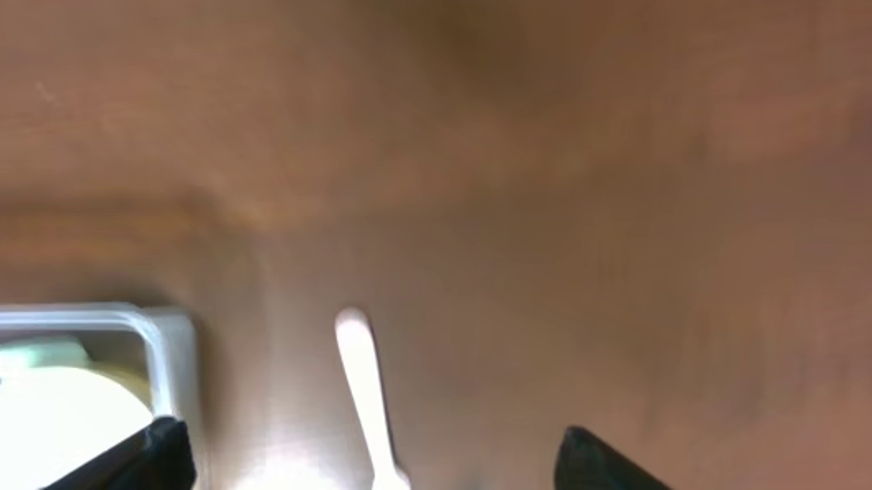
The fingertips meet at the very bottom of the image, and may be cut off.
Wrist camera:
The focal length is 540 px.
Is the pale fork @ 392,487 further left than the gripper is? no
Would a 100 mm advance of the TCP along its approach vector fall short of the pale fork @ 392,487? yes
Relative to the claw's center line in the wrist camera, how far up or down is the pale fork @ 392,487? 205 mm down
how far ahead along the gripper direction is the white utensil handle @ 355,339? approx. 227 mm
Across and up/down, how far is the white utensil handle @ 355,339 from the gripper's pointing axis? 9 mm left / 115 mm down
